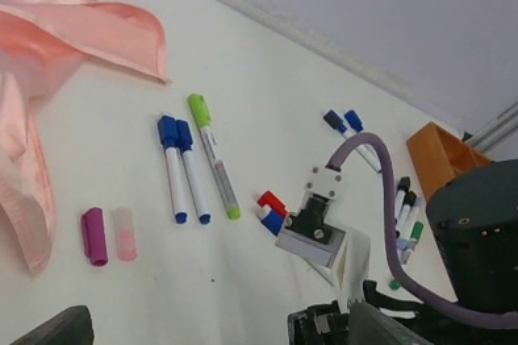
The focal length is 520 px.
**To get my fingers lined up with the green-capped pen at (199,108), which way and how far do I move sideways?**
That's 2.1 centimeters to the left.

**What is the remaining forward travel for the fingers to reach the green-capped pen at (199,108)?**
Still 33.8 centimeters.

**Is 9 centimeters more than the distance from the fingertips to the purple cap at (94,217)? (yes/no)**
no

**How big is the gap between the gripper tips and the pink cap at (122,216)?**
roughly 24.1 centimeters

